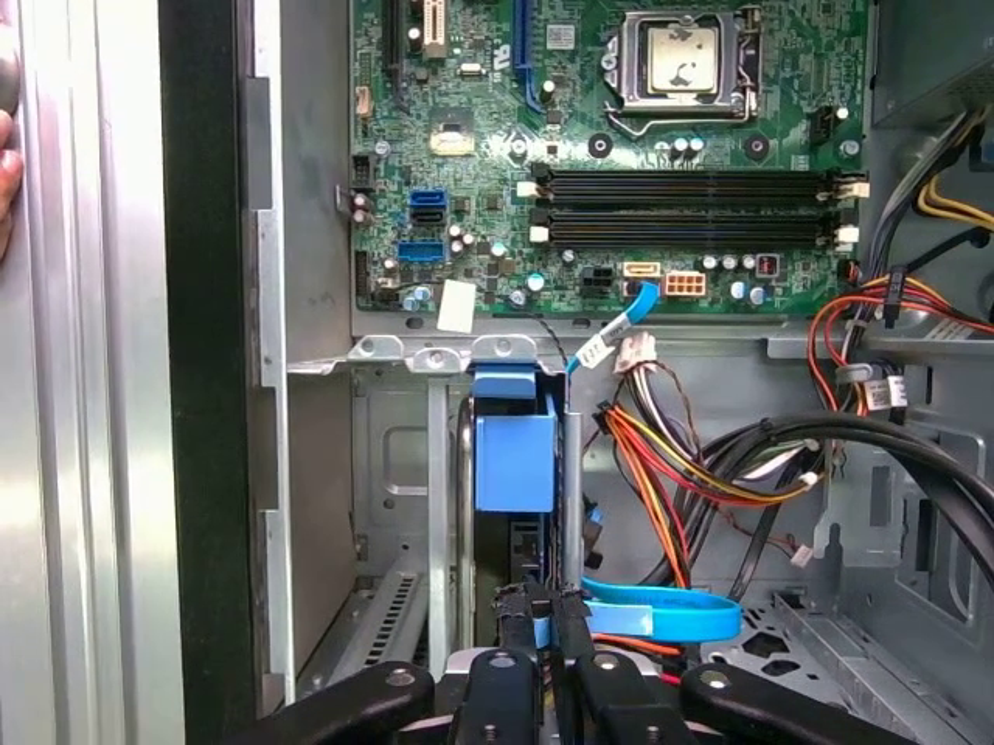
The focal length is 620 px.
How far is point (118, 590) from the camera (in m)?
0.337
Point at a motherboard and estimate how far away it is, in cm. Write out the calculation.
Position in the image: (561, 154)
Edges: (351, 158), (859, 158)
Apparent size = 859 - 351 = 508 px
Actual size ≈ 24.5 cm
Distance from the camera = focal length * actual size / apparent size = 620 * 24.5 / 508 = 29.9 cm
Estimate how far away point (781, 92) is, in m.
0.293
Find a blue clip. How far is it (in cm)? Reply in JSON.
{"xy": [660, 613], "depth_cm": 16.6}
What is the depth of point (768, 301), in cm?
30.1
